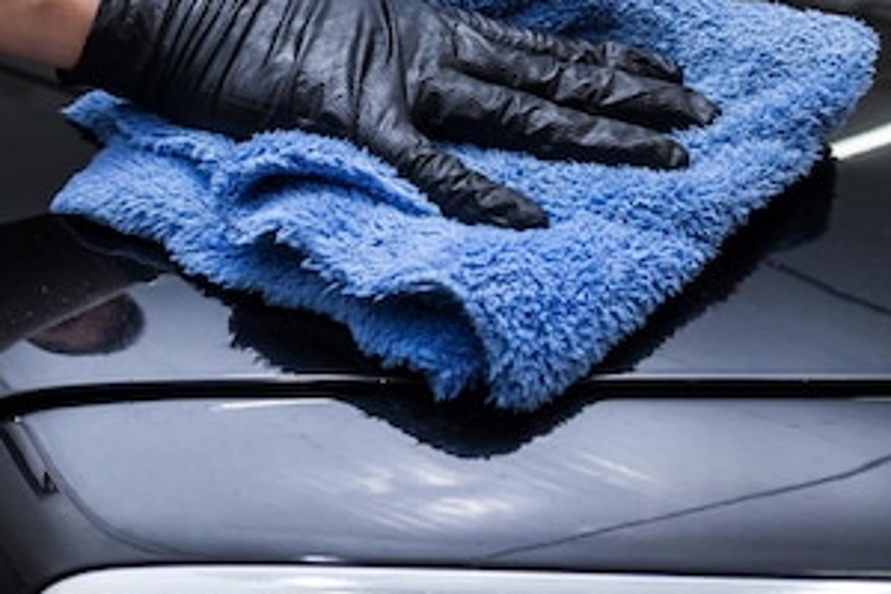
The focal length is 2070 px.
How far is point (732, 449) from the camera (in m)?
0.611
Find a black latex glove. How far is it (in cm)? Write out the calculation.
Location: (372, 72)
Edges: (99, 13), (711, 120)
Size in pixels = √((711 - 99)² + (120 - 13)²) = 621 px
Physical size ≈ 22.8 cm
Depth = focal length · physical size / size in pixels = 2070 · 22.8 / 621 = 76.0 cm
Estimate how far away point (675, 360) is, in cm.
63.0
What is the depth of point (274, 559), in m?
0.604
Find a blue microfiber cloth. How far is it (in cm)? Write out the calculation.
Location: (494, 271)
Edges: (60, 212), (868, 75)
Size in pixels = √((868 - 60)² + (212 - 75)²) = 820 px
Physical size ≈ 27.1 cm
Depth = focal length · physical size / size in pixels = 2070 · 27.1 / 820 = 68.4 cm
